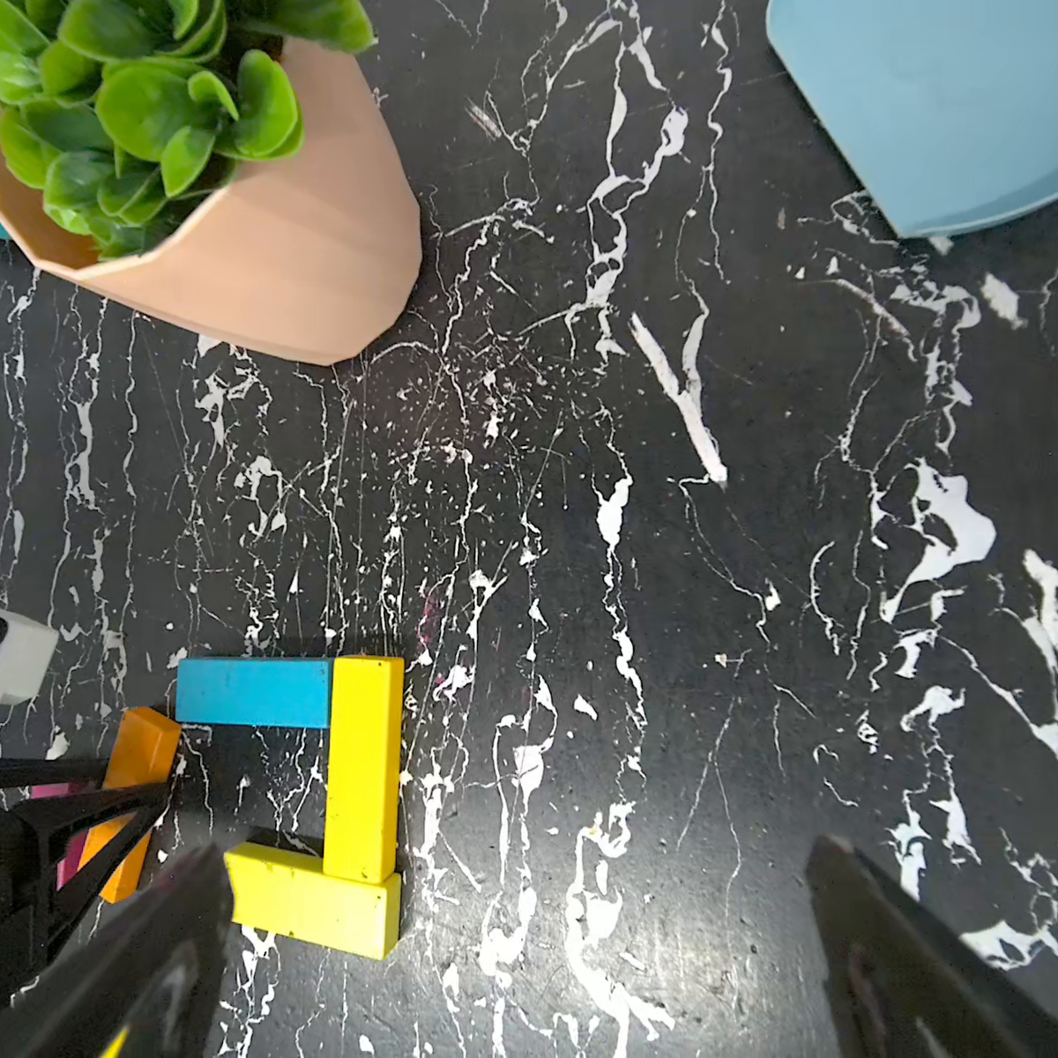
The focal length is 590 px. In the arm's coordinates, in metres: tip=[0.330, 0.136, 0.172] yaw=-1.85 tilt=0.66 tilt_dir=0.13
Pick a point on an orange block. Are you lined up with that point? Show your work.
Orange block: pixel (142, 758)
Spot straight below the gripper: (646, 721)
Offset right in the image ≈ -0.254 m
Offset up in the image ≈ -0.028 m
Image right, in the arm's axes = (cos(yaw), sin(yaw)) = (cos(-1.85), sin(-1.85)) = (-0.276, -0.961)
Image up, in the arm's axes = (-sin(yaw), cos(yaw)) = (0.961, -0.276)
Move = offset right × image right + offset up × image up = -0.254 × (-0.276, -0.961) + (-0.028) × (0.961, -0.276) = (0.043, 0.252) m
New position = tip + move = (0.330, 0.136) + (0.043, 0.252) = (0.373, 0.388) m
Distance to move = √(0.043² + 0.252²) = 0.256 m
Lined up (within 0.02 m)? 0.256 ≥ 0.02, so no
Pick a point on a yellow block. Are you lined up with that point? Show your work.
Yellow block: pixel (295, 901)
Spot straight below the gripper: (646, 721)
Offset right in the image ≈ -0.157 m
Offset up in the image ≈ -0.080 m
Image right, in the arm's axes = (cos(yaw), sin(yaw)) = (cos(-1.85), sin(-1.85)) = (-0.276, -0.961)
Image up, in the arm's axes = (-sin(yaw), cos(yaw)) = (0.961, -0.276)
Move = offset right × image right + offset up × image up = -0.157 × (-0.276, -0.961) + (-0.080) × (0.961, -0.276) = (-0.034, 0.173) m
New position = tip + move = (0.330, 0.136) + (-0.034, 0.173) = (0.296, 0.309) m
Distance to move = √((-0.034)² + 0.173²) = 0.176 m
Lined up (within 0.02 m)? 0.176 ≥ 0.02, so no
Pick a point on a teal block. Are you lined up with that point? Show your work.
Teal block: pixel (260, 692)
Spot straight below the gripper: (646, 721)
Offset right in the image ≈ -0.183 m
Offset up in the image ≈ 0.006 m
Image right, in the arm's axes = (cos(yaw), sin(yaw)) = (cos(-1.85), sin(-1.85)) = (-0.276, -0.961)
Image up, in the arm's axes = (-sin(yaw), cos(yaw)) = (0.961, -0.276)
Move = offset right × image right + offset up × image up = -0.183 × (-0.276, -0.961) + 0.006 × (0.961, -0.276) = (0.056, 0.174) m
New position = tip + move = (0.330, 0.136) + (0.056, 0.174) = (0.386, 0.310) m
Distance to move = √(0.056² + 0.174²) = 0.183 m
Lined up (within 0.02 m)? 0.183 ≥ 0.02, so no
